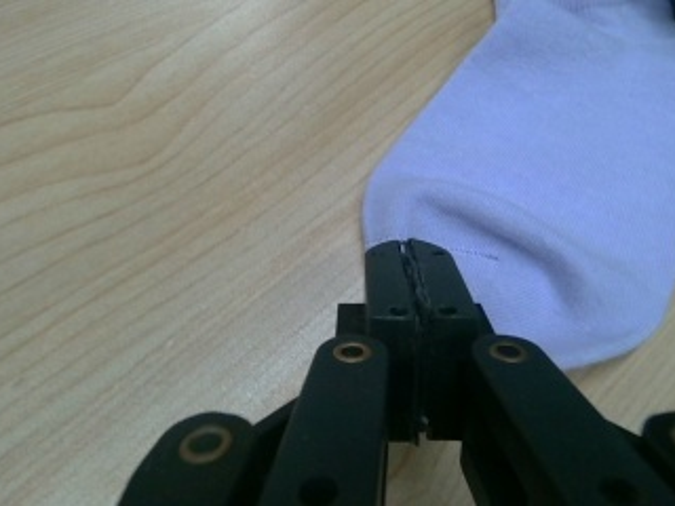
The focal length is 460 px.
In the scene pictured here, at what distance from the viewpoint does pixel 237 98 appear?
0.468 ft

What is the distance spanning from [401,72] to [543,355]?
0.367 ft

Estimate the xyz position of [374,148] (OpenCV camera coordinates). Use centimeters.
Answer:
(1.1, -3.1, 13.6)

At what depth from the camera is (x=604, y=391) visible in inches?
4.07

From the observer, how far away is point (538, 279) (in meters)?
0.099

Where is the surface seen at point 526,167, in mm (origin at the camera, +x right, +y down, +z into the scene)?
(50, -23, 119)

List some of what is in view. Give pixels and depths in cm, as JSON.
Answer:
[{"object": "sock", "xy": [585, 159], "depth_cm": 12.3}]

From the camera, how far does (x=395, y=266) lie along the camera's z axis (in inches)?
3.52

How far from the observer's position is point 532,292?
0.098 meters

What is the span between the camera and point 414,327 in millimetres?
75

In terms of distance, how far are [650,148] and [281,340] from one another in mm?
118

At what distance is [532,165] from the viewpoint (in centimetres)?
12.0

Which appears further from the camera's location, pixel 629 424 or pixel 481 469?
pixel 629 424

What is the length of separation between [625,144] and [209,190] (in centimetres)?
11.9

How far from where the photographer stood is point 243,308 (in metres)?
0.113

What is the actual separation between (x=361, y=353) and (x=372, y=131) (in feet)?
0.284

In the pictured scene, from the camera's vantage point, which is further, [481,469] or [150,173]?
[150,173]

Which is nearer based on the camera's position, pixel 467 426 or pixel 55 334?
pixel 467 426
